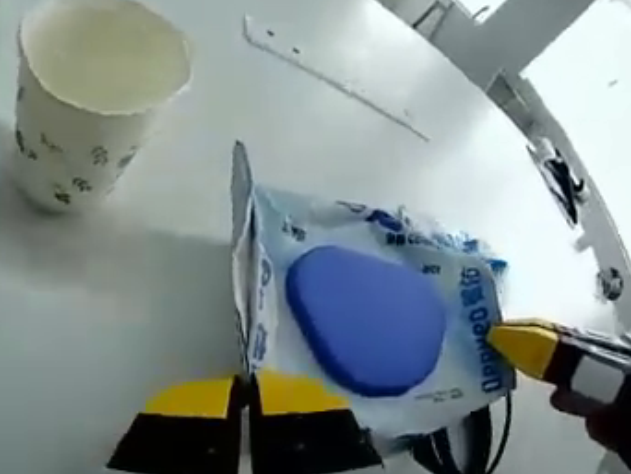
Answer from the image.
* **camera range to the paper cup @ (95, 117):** 9.6 cm
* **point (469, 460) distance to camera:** 25.1 cm
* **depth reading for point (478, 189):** 55.1 cm
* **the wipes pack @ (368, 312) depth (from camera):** 19.4 cm
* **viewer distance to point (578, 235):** 126.6 cm
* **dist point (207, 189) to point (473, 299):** 18.1 cm
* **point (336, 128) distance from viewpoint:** 34.9 cm
